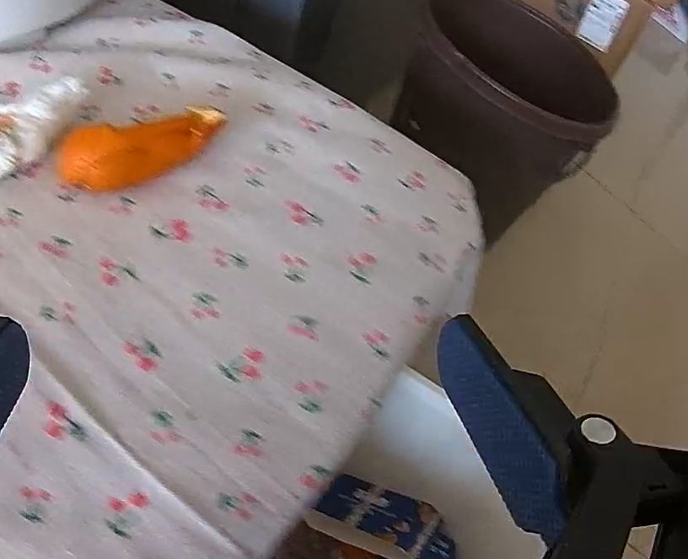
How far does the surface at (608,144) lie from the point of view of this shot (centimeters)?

102.8 centimeters.

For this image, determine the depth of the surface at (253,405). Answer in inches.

7.9 inches.

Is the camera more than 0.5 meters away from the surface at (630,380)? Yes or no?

Yes.

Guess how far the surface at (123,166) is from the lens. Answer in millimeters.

225 millimeters.

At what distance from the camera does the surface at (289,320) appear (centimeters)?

22.8 centimeters.

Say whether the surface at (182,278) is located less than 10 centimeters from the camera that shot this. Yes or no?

No.

